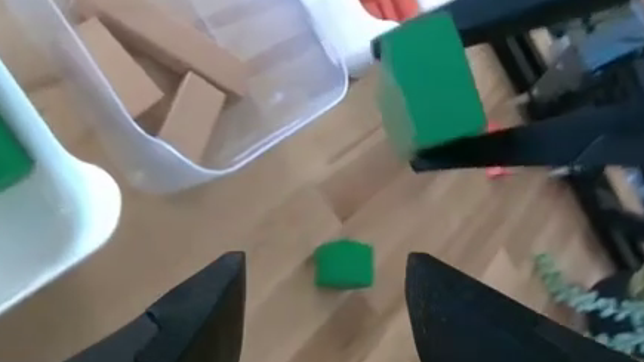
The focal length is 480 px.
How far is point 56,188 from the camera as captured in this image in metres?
0.236

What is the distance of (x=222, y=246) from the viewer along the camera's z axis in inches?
12.20

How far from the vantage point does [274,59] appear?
1.274 feet

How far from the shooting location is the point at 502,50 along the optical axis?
639 millimetres

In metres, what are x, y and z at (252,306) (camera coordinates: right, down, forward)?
(-0.046, 0.083, 0.310)

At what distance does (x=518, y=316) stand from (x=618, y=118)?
6.1cm

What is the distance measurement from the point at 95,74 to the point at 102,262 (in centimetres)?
10.3

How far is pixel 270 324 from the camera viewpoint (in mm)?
316

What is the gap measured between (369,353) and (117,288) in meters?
0.194

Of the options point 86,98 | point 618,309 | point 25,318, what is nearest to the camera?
point 25,318

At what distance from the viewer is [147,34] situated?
299mm

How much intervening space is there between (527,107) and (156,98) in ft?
1.652

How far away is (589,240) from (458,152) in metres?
0.622

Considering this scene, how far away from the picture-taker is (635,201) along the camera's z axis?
730 mm

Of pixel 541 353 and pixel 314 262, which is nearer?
pixel 541 353

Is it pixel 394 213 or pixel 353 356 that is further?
pixel 394 213

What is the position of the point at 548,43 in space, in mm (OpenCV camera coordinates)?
(333, -203, 734)

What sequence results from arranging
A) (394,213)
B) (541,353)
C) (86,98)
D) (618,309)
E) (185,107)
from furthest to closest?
(618,309) → (394,213) → (185,107) → (86,98) → (541,353)

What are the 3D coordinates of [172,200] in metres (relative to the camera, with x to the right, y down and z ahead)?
(-0.095, 0.012, 0.297)

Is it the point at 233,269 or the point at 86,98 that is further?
the point at 86,98

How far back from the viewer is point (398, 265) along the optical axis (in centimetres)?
41.0

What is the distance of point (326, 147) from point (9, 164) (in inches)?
9.23

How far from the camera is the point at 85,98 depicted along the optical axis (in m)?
0.268
